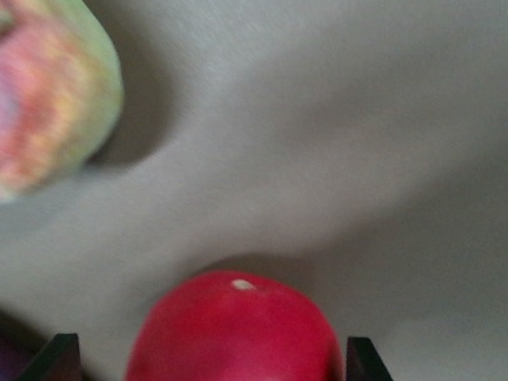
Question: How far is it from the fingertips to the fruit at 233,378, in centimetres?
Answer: 4.1

